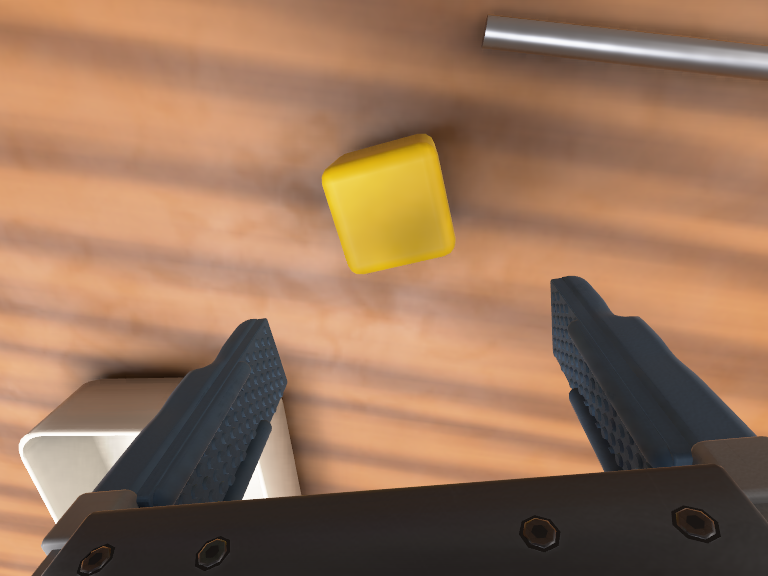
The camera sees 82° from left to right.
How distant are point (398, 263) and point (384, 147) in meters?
0.05

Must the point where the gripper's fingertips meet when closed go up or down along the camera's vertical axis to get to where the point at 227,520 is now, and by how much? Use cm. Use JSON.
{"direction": "down", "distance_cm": 1.8}

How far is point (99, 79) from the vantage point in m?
0.20

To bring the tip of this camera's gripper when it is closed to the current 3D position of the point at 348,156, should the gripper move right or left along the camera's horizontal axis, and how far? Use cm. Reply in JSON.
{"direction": "left", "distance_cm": 2.3}

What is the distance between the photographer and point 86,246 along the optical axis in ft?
0.77

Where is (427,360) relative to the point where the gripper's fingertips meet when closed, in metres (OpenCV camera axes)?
(0.016, 0.025, 0.096)

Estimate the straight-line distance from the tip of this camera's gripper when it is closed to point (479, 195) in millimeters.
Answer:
90

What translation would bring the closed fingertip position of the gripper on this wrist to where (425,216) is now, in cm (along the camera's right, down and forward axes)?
(0.7, -4.3, 1.6)

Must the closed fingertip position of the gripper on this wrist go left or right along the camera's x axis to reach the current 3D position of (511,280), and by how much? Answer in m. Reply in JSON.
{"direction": "right", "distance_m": 0.057}

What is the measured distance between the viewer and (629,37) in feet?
0.55

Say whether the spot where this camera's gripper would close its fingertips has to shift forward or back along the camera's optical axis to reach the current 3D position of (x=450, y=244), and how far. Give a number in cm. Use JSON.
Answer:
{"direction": "forward", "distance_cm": 2.1}

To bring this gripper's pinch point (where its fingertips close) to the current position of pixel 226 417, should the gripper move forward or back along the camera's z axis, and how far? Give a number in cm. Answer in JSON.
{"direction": "back", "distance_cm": 3.5}

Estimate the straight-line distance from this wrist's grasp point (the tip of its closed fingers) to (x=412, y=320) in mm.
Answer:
87

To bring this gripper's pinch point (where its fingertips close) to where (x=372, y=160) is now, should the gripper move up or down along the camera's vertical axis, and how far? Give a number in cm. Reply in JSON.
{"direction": "up", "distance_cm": 6.3}

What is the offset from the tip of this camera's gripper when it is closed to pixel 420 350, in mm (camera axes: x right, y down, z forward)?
(12, 19, 94)

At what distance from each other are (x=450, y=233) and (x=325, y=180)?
52 mm

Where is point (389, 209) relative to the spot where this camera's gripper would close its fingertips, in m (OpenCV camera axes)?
(-0.007, -0.046, 0.016)

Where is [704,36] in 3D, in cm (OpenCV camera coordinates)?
(12.9, -10.1, 17.7)

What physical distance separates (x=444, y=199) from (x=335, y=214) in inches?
1.67

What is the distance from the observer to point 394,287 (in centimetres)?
23.2
